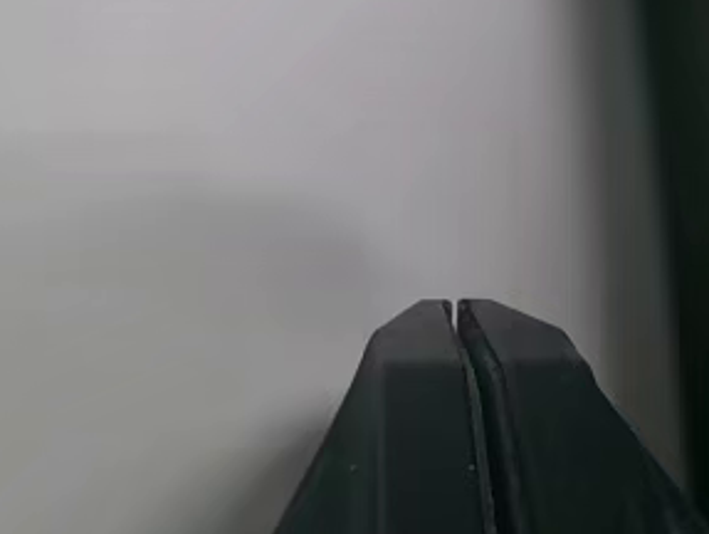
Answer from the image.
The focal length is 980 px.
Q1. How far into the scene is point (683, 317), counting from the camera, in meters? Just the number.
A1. 0.124

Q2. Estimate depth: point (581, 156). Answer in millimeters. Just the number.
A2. 137

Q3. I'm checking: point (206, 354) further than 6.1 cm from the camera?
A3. Yep

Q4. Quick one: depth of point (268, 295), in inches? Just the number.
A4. 4.4

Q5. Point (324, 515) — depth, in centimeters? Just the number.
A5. 6.4

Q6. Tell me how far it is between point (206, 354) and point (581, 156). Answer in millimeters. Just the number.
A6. 62

